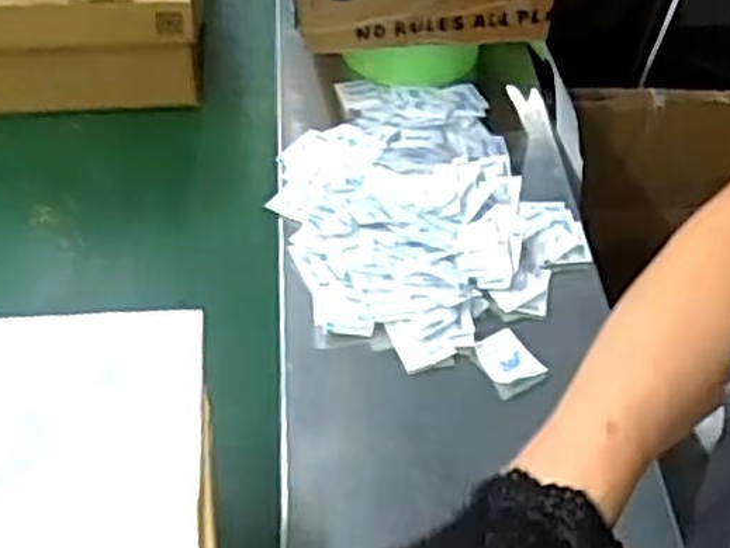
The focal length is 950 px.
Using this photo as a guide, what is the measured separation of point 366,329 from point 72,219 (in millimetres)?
281

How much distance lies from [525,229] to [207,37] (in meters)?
0.410

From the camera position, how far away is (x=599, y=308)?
692 millimetres

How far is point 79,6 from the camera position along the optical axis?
0.770 metres

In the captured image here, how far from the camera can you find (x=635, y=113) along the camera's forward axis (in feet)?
3.700

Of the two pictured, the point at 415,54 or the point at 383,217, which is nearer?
the point at 383,217

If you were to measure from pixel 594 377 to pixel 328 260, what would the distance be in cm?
33.6

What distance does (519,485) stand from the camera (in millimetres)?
344

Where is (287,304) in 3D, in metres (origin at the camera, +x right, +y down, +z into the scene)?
(-0.054, 0.021, 0.686)

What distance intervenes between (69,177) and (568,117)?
1.401 ft

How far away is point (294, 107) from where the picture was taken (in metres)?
0.907

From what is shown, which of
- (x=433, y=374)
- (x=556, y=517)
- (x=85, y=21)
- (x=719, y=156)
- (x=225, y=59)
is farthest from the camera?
(x=719, y=156)

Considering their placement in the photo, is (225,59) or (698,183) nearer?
(225,59)

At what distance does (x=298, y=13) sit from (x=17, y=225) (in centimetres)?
28.0

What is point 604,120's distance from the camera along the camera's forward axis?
3.711 feet

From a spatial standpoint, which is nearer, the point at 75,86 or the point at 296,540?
the point at 296,540

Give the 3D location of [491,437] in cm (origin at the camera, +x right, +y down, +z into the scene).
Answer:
(8.3, 10.6, 61.5)

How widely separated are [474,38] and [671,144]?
47.4 cm

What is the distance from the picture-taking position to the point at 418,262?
2.187ft

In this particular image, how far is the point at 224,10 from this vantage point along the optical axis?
97.2 centimetres

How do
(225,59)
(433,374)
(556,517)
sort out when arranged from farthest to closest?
(225,59)
(433,374)
(556,517)

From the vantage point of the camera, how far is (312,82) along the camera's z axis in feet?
2.870

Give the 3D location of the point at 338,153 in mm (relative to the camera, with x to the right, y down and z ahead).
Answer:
(-20, -97, 765)
